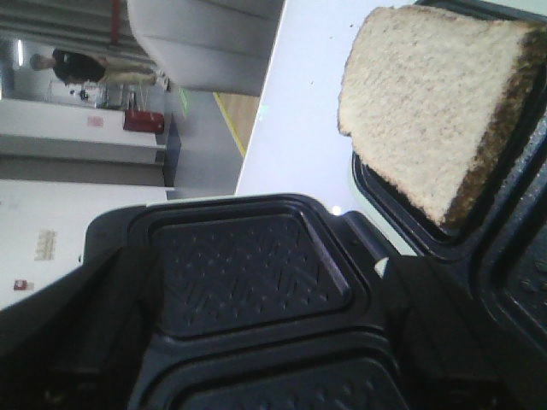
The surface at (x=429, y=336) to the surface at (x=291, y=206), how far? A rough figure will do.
I'd say 23 cm.

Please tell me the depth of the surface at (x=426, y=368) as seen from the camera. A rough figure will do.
Close to 8 cm.

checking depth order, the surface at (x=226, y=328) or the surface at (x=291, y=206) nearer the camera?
The surface at (x=226, y=328), it seems.

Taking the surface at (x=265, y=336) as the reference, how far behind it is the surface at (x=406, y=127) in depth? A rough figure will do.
Estimated 4 cm.

